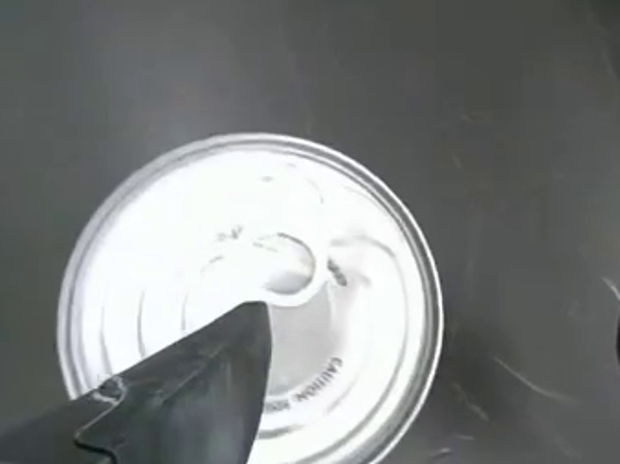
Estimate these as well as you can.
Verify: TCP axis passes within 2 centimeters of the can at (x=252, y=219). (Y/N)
N.
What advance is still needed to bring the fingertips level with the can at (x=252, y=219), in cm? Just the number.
4.3
